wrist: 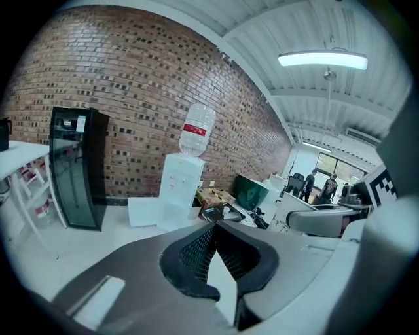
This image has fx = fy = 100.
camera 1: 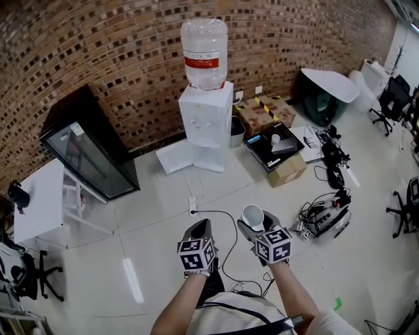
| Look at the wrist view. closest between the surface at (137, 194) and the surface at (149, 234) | the surface at (149, 234) |
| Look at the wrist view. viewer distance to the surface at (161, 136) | 98.1 cm |
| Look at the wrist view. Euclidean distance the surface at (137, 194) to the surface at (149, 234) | 52.2 cm |
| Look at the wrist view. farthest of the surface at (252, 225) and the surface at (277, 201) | the surface at (277, 201) |
